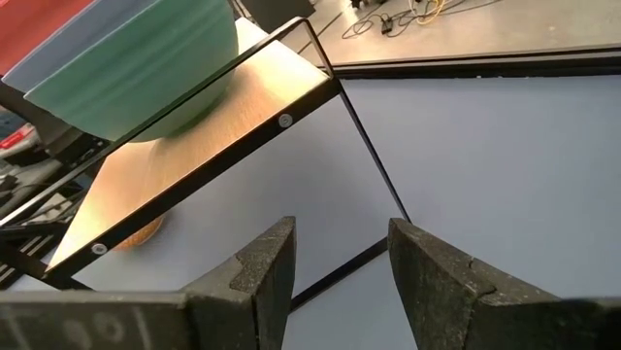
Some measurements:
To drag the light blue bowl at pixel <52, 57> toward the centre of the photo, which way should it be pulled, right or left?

right

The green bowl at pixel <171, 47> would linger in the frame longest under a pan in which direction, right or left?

left

